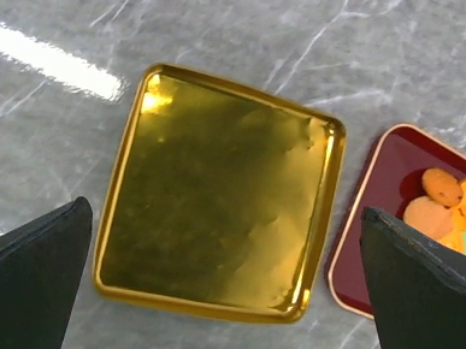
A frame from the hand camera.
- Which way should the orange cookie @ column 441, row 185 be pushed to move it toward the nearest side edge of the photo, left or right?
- right
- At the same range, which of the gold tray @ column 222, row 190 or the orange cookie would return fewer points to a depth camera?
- the orange cookie
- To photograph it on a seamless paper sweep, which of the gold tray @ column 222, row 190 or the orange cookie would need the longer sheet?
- the gold tray
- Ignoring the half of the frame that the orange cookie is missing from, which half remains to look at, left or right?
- right
